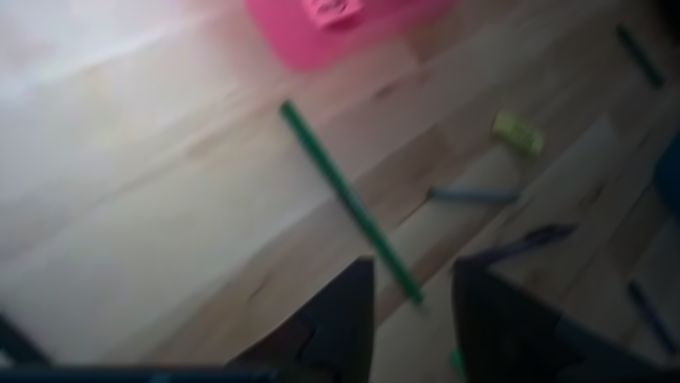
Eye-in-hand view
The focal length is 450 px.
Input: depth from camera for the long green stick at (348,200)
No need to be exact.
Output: Around 302 millimeters.
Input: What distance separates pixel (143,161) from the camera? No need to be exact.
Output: Roughly 261 millimeters.
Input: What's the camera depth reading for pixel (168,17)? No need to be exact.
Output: It's roughly 284 millimeters from the lens.
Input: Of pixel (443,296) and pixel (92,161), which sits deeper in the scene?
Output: Pixel (443,296), I'd say.
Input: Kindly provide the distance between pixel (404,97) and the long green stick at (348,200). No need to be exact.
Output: My estimate is 96 millimeters.
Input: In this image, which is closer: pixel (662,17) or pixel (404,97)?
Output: Pixel (404,97) sits closer.
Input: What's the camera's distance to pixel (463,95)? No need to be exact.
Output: I'd estimate 363 millimeters.
